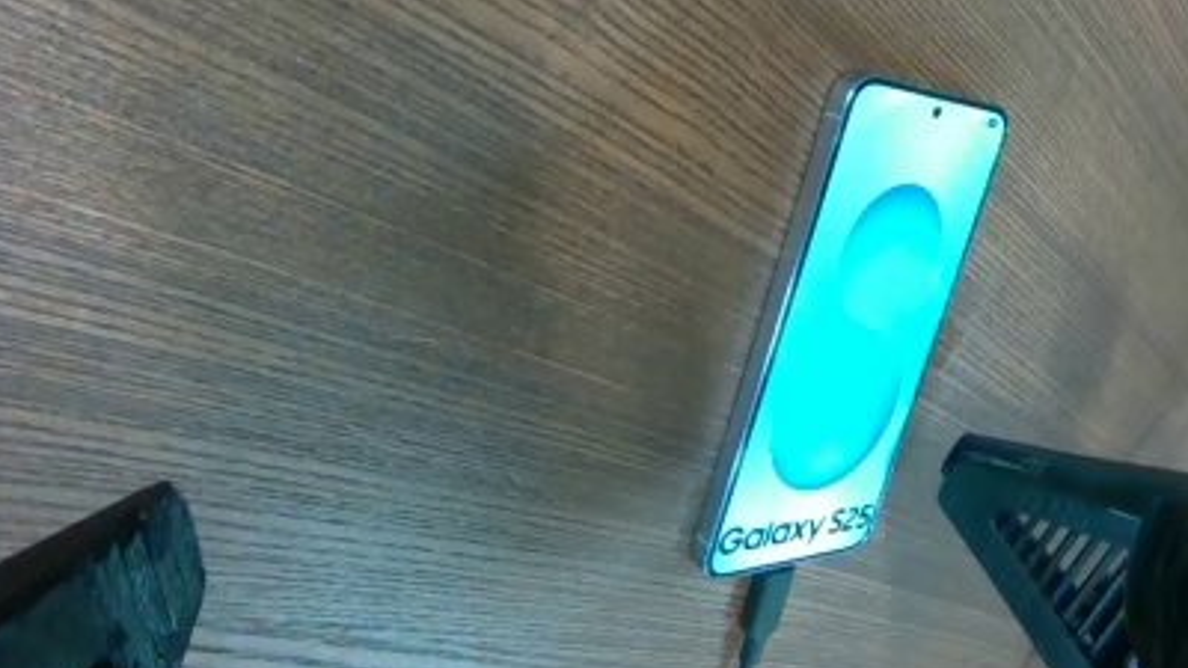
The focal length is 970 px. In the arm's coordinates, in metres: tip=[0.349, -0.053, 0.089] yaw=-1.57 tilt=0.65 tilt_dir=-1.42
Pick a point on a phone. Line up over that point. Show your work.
Phone: pixel (904, 158)
Going straight down, the gripper lands at: (326, 215)
Gap right in the image ≈ 0.149 m
Gap up in the image ≈ -0.015 m (measured parallel to the ground, though from here the point appears above the landing spot)
Image right, in the arm's axes = (cos(yaw), sin(yaw)) = (cos(-1.57), sin(-1.57)) = (0.001, -1.000)
Image up, in the arm's axes = (-sin(yaw), cos(yaw)) = (1.000, 0.001)
Move = gap right × image right + gap up × image up = 0.149 × (0.001, -1.000) + (-0.015) × (1.000, 0.001) = (-0.015, -0.149) m
Goal = tip + move = (0.349, -0.053) + (-0.015, -0.149) = (0.334, -0.202) m
Distance to move = √((-0.015)² + (-0.149)²) = 0.150 m
Already lined up (within 0.02 m)? 0.150 ≥ 0.02, so no
